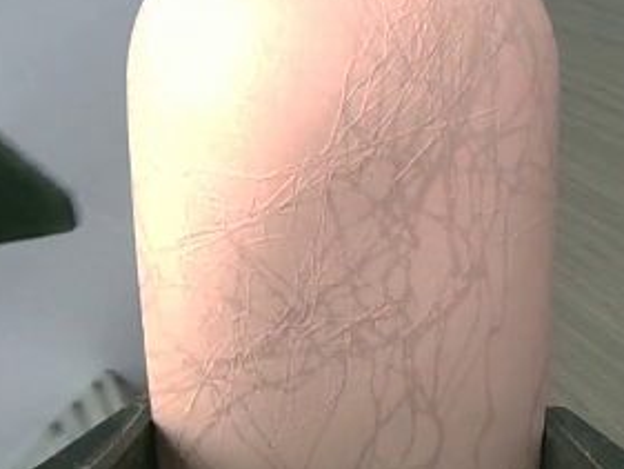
Please tell me the depth of pixel <136, 345> as seen from the camera. (Unit: m) A rough figure will do. Digits only.
Answer: 0.87
Checking: how far is pixel <338, 425> from my camera right now (m)? A rough figure will do. Digits only.
Answer: 0.12
What's the straight distance from pixel <114, 101> over to pixel <349, 14> (m)? A rough figure will do. Digits only.
Answer: 0.68
Let me know the depth of pixel <114, 101>. (Unit: m) A rough figure will do. Digits only.
Answer: 0.76
Distance from camera: which is greater, pixel <549, 101> or pixel <616, 203>?
Answer: pixel <616, 203>
